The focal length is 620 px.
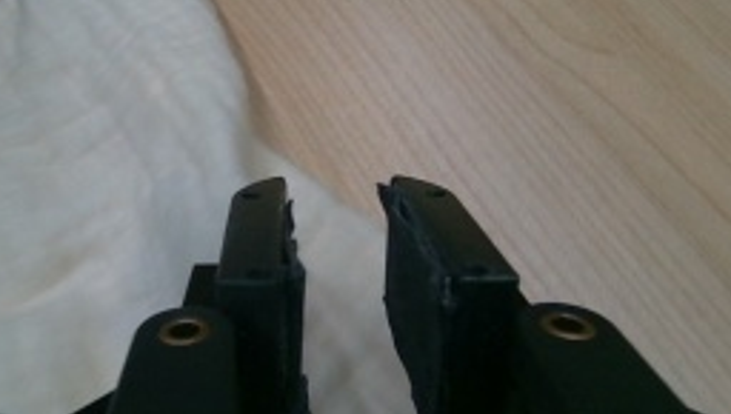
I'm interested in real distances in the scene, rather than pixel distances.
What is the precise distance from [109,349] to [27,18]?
0.113 metres

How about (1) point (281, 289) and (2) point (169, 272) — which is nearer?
(1) point (281, 289)

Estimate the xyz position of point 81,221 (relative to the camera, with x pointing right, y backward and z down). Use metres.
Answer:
(-0.072, -0.150, 0.004)

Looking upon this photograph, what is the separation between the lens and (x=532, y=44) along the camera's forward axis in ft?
0.589

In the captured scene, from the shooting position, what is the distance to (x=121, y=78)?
0.561ft

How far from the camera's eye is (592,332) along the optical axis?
0.071m

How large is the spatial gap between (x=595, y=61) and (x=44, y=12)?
164 mm

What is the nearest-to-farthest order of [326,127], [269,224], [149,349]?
1. [149,349]
2. [269,224]
3. [326,127]

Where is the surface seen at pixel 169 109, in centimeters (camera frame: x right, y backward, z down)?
(-5.4, -16.6, -2.7)

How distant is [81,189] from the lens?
0.154 meters

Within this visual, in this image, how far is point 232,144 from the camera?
0.162 meters

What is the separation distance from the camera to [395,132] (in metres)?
0.165

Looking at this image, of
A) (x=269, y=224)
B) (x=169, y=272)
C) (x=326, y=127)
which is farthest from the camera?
(x=326, y=127)

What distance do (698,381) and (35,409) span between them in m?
0.141

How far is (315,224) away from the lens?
0.152 m

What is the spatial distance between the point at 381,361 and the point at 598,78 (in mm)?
97

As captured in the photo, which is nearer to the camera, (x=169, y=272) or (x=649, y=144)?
(x=169, y=272)

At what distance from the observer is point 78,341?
0.137m

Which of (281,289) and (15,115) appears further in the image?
(15,115)

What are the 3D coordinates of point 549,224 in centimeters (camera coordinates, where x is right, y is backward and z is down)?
(4.3, -15.4, 0.4)

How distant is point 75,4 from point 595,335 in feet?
0.590

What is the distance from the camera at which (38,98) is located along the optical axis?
0.548 feet
